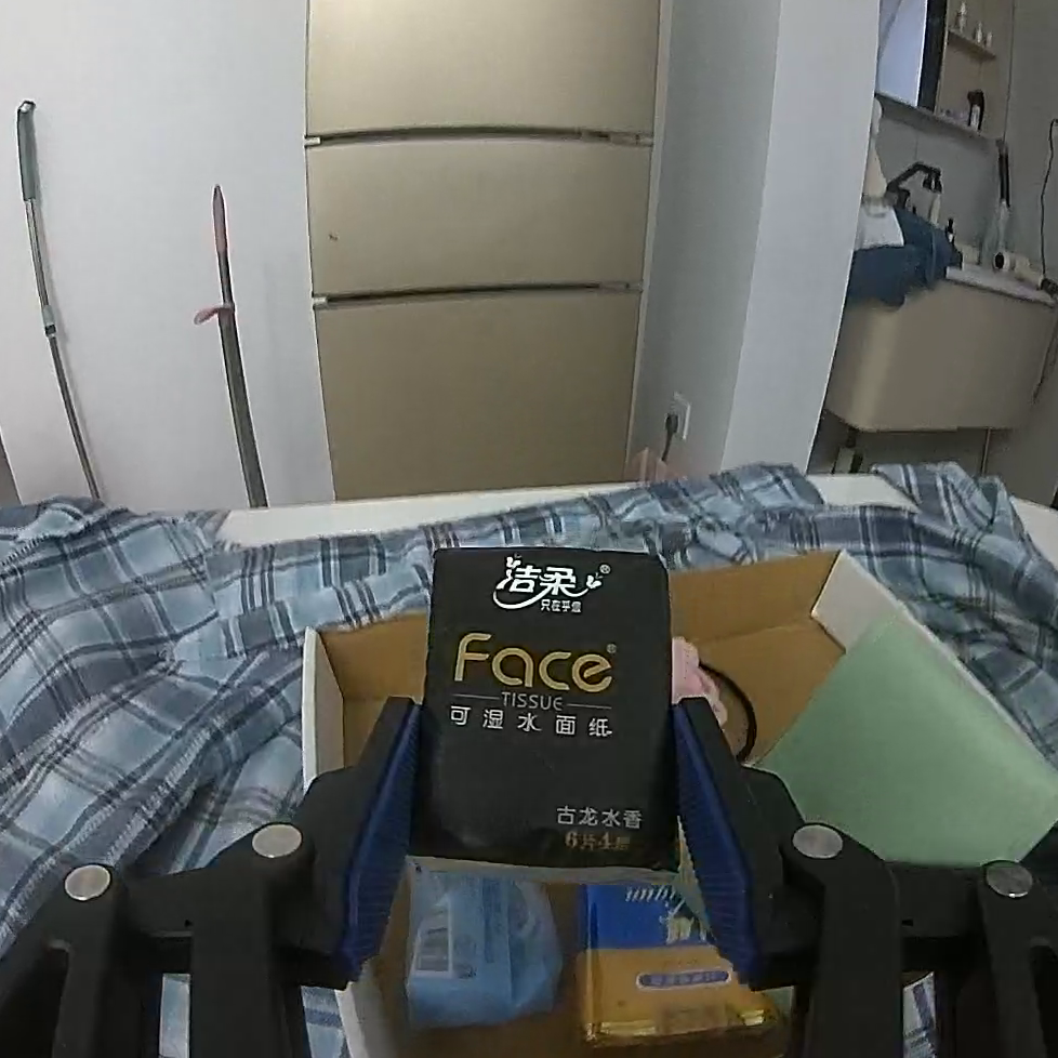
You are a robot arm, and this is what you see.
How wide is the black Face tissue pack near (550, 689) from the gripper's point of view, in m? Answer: 0.043 m.
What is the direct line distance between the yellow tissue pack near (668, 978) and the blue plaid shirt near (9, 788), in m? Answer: 0.234 m.
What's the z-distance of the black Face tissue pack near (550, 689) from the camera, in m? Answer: 0.115 m.
